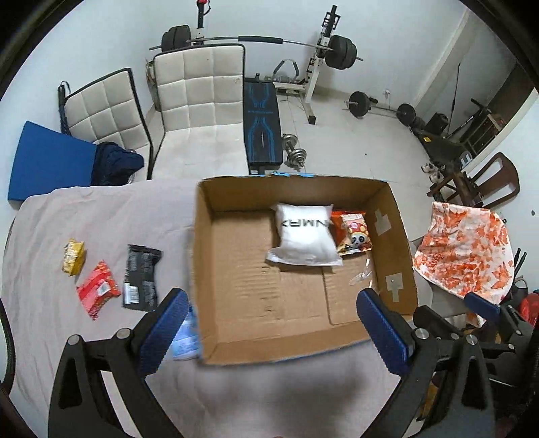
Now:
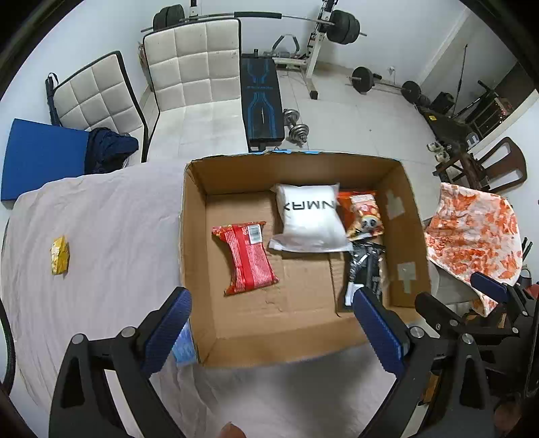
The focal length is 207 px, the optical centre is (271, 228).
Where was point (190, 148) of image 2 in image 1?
[194, 169]
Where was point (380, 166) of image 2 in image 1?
[368, 187]
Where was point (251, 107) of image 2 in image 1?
[252, 131]
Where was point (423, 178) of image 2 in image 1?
[417, 199]
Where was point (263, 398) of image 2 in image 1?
[260, 402]
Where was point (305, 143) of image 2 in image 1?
[302, 167]
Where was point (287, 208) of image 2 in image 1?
[284, 224]
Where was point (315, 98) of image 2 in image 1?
[313, 123]
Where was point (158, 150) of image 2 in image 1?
[163, 169]
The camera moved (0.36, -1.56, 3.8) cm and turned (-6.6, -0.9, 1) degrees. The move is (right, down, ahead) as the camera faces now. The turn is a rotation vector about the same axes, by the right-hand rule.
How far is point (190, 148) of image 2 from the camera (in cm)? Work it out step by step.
In image 1: (194, 169)
Lens distortion: too large to triangulate
Depth ≈ 71.8 cm
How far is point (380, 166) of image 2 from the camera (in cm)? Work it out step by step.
In image 1: (368, 187)
Lens distortion: too large to triangulate
Depth ≈ 30.1 cm
